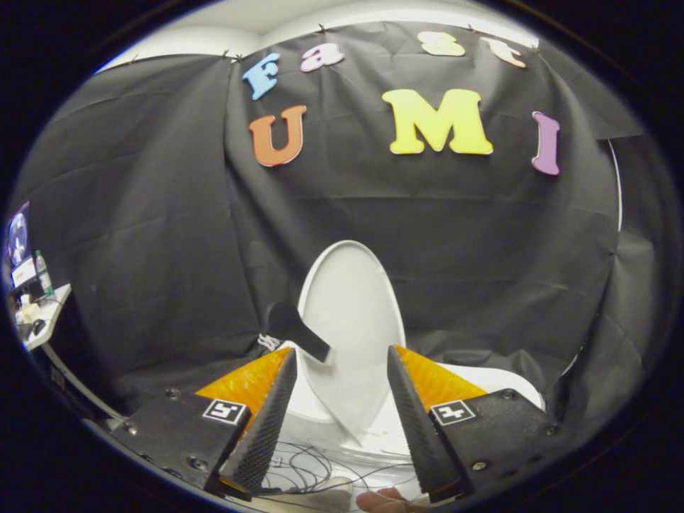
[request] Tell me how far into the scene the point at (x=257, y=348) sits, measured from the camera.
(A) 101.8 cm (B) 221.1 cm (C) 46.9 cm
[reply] (A)
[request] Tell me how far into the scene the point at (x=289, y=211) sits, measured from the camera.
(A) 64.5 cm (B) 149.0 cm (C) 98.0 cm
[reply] (C)
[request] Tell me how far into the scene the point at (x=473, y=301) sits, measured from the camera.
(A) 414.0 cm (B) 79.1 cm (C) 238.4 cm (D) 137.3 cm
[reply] (B)
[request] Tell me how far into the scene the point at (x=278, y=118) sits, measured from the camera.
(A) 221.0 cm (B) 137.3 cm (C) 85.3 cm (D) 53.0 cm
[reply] (C)
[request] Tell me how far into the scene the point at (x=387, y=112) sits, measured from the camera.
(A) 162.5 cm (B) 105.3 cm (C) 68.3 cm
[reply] (C)
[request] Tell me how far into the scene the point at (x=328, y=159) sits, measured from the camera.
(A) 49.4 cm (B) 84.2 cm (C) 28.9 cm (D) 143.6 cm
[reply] (B)
